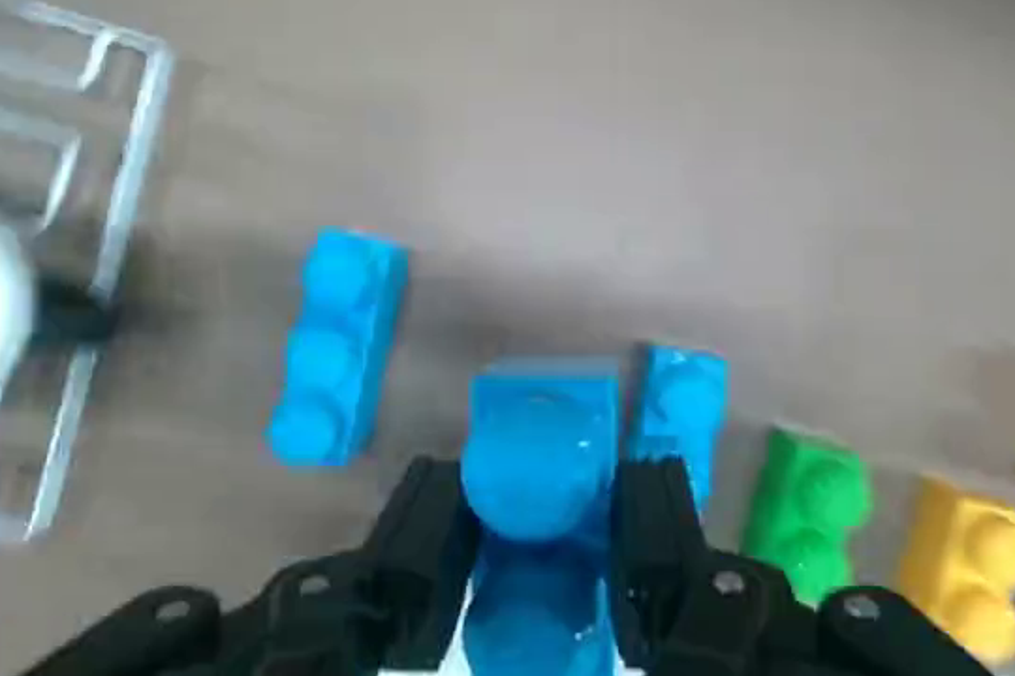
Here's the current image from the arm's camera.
To approach the blue block at (356,275) from the side away from the green block at (811,500), do I come in from the left or right, in the camera view? -> left
Would the left-right distance between the blue block at (356,275) and the green block at (811,500) start shrinking if the blue block at (356,275) rolled toward the right of the picture? -> yes
